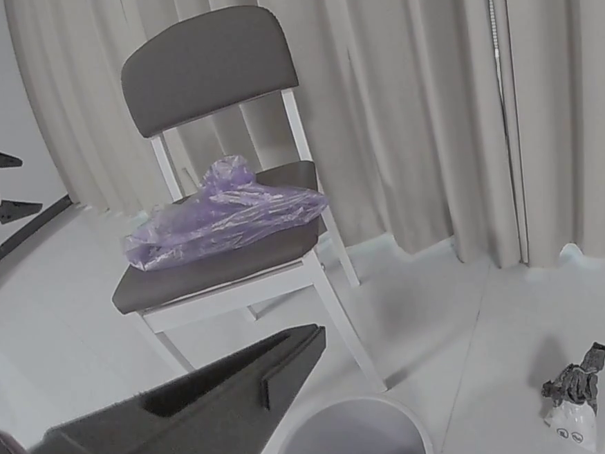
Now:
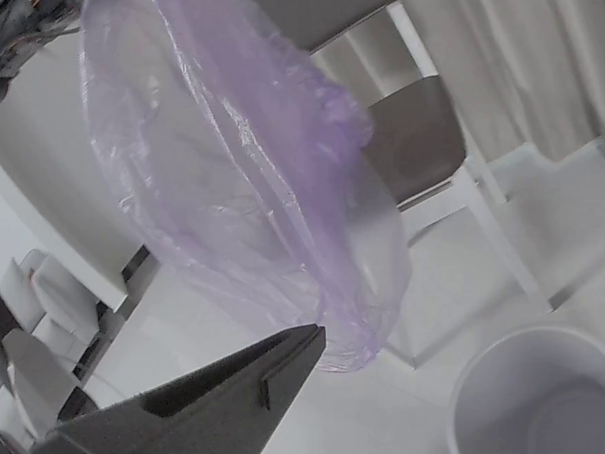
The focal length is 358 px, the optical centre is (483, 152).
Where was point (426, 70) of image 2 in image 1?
[303, 154]
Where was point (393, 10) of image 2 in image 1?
[285, 94]
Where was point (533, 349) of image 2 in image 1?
[357, 415]
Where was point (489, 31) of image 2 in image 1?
[366, 128]
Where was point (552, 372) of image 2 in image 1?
[376, 441]
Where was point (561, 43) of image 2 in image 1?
[428, 150]
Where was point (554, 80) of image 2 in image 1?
[417, 181]
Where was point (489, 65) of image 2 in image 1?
[363, 156]
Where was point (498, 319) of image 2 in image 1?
[336, 393]
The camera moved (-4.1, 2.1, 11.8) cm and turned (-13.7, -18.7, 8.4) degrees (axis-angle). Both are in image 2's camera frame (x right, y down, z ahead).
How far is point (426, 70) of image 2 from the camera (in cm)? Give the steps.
Same point in image 1: (303, 154)
Lens distortion: too large to triangulate
Estimated depth: about 76.0 cm
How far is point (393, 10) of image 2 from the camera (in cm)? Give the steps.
Same point in image 1: (285, 94)
Lens distortion: too large to triangulate
Estimated depth: about 69.8 cm
